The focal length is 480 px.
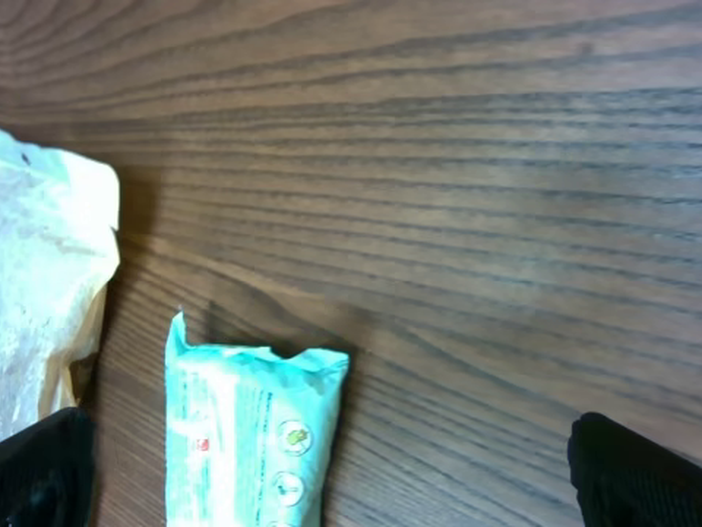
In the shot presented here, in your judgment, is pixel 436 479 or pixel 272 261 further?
pixel 272 261

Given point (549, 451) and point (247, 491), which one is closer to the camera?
point (549, 451)

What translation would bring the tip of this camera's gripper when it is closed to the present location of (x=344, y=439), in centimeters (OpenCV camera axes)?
(-0.1, 3.5, 9.2)

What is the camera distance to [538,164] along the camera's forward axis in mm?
152

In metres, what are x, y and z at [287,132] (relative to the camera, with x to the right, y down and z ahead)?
(-0.026, -0.053, 0.193)

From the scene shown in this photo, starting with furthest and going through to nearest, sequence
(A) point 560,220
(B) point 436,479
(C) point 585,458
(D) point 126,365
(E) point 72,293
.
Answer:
1. (D) point 126,365
2. (E) point 72,293
3. (B) point 436,479
4. (A) point 560,220
5. (C) point 585,458

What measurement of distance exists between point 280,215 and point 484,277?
0.09m

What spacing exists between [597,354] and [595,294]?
0.061 feet

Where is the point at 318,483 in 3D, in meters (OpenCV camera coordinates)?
(-0.012, 0.081, 0.173)

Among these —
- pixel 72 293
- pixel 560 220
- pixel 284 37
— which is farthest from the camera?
pixel 72 293

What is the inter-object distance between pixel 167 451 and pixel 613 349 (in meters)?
0.17

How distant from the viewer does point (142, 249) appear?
0.23 m

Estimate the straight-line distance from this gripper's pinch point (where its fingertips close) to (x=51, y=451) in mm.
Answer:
52

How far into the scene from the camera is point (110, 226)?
0.21 meters

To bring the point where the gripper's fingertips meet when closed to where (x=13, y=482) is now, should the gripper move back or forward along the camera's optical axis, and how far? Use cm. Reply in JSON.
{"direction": "back", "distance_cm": 2.4}

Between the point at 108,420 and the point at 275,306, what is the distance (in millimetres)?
126

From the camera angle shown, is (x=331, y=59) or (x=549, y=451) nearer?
(x=549, y=451)

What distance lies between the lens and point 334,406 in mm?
168

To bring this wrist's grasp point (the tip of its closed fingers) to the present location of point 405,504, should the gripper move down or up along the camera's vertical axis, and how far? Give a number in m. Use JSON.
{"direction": "down", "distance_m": 0.055}

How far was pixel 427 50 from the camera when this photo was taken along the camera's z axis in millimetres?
167

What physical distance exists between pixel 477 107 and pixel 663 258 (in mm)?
74

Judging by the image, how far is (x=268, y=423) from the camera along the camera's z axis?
0.549 ft

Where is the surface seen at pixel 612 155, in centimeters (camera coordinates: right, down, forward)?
(7.9, -3.3, 14.4)

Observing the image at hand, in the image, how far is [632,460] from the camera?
7.6 centimetres

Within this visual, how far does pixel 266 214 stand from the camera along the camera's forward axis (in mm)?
199

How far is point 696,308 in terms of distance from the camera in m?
0.14

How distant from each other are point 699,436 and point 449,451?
75 mm
